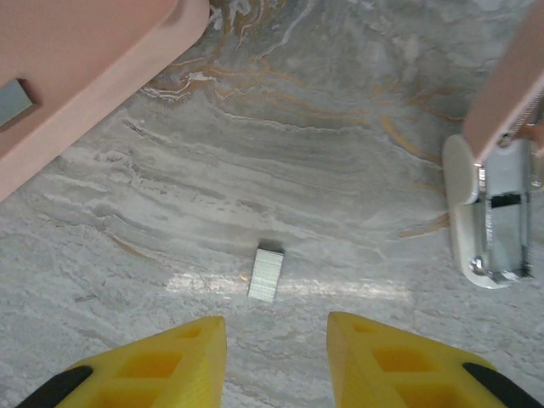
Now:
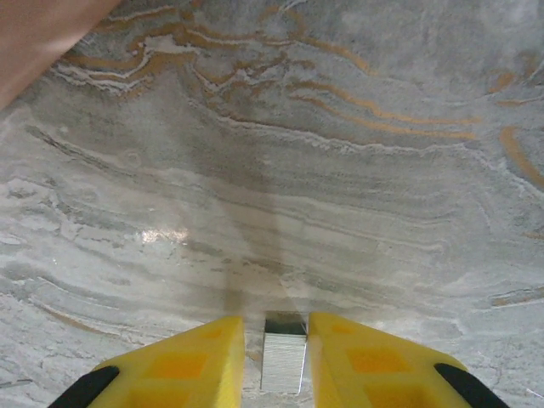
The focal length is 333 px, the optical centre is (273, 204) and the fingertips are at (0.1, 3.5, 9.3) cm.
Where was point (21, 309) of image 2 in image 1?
[99, 238]
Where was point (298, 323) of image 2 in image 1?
[272, 250]
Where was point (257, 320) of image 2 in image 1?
[246, 247]
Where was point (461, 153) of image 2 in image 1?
[360, 131]
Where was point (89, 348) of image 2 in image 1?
[136, 269]
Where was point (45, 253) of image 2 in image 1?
[120, 198]
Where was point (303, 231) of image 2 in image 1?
[272, 182]
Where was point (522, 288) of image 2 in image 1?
[416, 223]
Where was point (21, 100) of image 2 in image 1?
[123, 106]
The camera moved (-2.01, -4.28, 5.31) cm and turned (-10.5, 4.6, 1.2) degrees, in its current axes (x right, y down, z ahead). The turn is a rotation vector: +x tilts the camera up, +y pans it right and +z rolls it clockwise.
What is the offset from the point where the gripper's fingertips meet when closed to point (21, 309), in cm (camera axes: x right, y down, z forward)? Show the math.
Match in image 1: (99, 238)
Lens distortion: small
With the camera's turn undone = (99, 238) rotated by (10.5, -4.6, -1.2) degrees = (64, 181)
Disparity in y = 181 - 309 = -128 px
Pixels from centre = 181 - 204 = -23 px
Depth = (focal length * move down - pixels from centre * move ahead) / disparity = (333 * (-4.28) - (-23) * 5.31) / (-128) = (-1425.24 - (-122.13)) / (-128) = -1303.11 / (-128) = 10.2 cm
Right of the camera = (x - centre x) * depth / focal length = (21 - 273) * 10.2 / 333 = -7.7 cm
Down from the camera = (y - centre y) * depth / focal length = (309 - 204) * 10.2 / 333 = 3.2 cm
From the fingertips = (right, down, depth) - fingertips = (-7.7, 3.2, 10.2) - (0.1, 3.5, 9.3) = (-7.8, -0.3, 0.9) cm
Between the fingers? no
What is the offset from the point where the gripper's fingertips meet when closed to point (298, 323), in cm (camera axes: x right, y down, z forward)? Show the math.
Match in image 1: (272, 250)
Lens distortion: small
With the camera's turn undone = (272, 250) rotated by (10.5, -4.6, -1.2) degrees = (246, 189)
Disparity in y = 189 - 323 = -134 px
Pixels from centre = 189 - 204 = -15 px
Depth = (focal length * move down - pixels from centre * move ahead) / disparity = (333 * (-4.28) - (-15) * 5.31) / (-134) = (-1425.24 - (-79.65)) / (-134) = -1345.59 / (-134) = 10.0 cm
Right of the camera = (x - centre x) * depth / focal length = (298 - 273) * 10.0 / 333 = 0.8 cm
Down from the camera = (y - centre y) * depth / focal length = (323 - 204) * 10.0 / 333 = 3.6 cm
From the fingertips = (right, down, depth) - fingertips = (0.8, 3.6, 10.0) - (0.1, 3.5, 9.3) = (0.7, 0.1, 0.7) cm
Between the fingers? maybe
